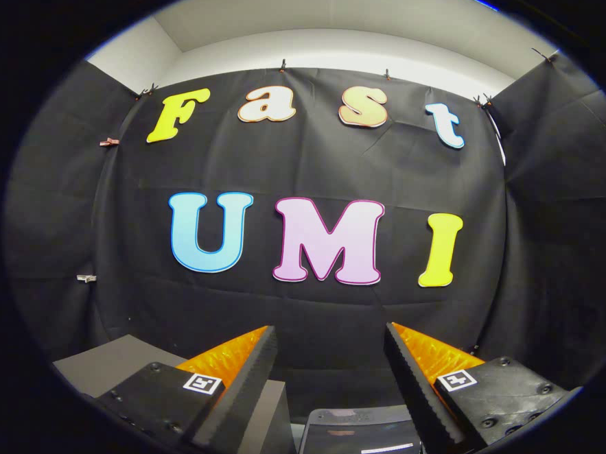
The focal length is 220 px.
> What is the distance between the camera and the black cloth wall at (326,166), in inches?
The depth of the black cloth wall at (326,166) is 29.1 inches.
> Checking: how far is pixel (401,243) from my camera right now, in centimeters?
In camera coordinates, pixel (401,243) has a depth of 69.9 centimeters.
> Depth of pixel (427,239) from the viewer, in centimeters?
The distance from the camera to pixel (427,239) is 69.7 centimeters.
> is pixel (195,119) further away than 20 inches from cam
Yes
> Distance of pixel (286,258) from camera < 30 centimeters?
No
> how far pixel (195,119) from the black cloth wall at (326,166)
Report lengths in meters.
distance from pixel (195,119) to the black cloth wall at (326,166) is roughly 0.618 meters
